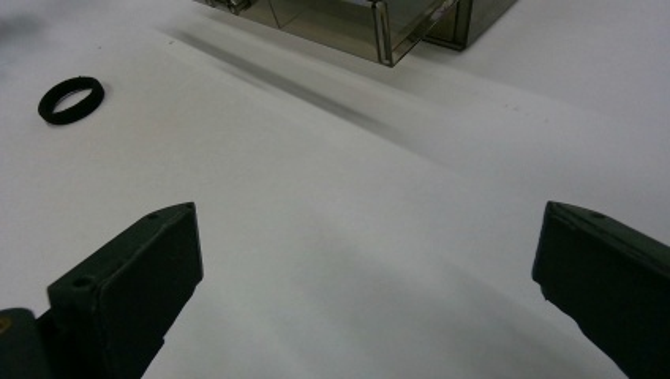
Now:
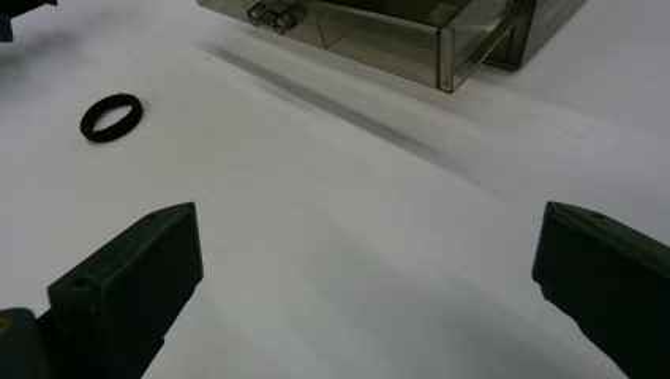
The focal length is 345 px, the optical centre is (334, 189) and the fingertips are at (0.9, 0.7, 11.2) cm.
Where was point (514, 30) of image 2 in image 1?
[458, 11]
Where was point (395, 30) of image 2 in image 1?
[343, 11]
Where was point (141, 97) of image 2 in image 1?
[102, 80]
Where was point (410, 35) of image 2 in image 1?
[355, 15]
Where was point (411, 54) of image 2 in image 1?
[359, 33]
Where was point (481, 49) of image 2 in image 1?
[420, 27]
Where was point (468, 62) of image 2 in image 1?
[409, 38]
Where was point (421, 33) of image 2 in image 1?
[362, 11]
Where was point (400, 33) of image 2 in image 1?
[348, 14]
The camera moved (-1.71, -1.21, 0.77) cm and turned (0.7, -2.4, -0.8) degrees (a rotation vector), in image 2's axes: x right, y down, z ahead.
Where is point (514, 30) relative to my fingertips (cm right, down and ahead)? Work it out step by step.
In image 1: (458, 11)
Lens distortion: small
Corrected for the turn = (458, 11) rotated by (-0.7, 2.4, 0.8) degrees = (476, 15)
Disparity in x = 476 - 514 = -38 px
Pixels from centre = 476 - 334 = 142 px
Depth = (focal length * move right - pixels from centre * move ahead) / disparity = (345 * (-1.71) - 142 * 0.77) / (-38) = (-589.95 - 109.34) / (-38) = -699.29 / (-38) = 18.4 cm
Right of the camera ≈ 9.7 cm
Down from the camera ≈ -8.6 cm
From the fingertips = (right, down, depth) - fingertips = (9.7, -8.6, 18.4) - (0.9, 0.7, 11.2) = (8.8, -9.3, 7.2) cm
Would closing now pinch that exact spot? no
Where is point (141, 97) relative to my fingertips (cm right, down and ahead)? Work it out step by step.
In image 1: (102, 80)
Lens distortion: small, but the point shifts too little to triangulate reliably
Estimated depth ≈ 26.4 cm
Right of the camera = (x - centre x) * depth / focal length = (141 - 334) * 26.4 / 345 = -14.8 cm
Down from the camera = (y - centre y) * depth / focal length = (97 - 189) * 26.4 / 345 = -7.0 cm
From the fingertips = (right, down, depth) - fingertips = (-14.8, -7.0, 26.4) - (0.9, 0.7, 11.2) = (-15.7, -7.7, 15.2) cm
Would closing now pinch that exact spot? no
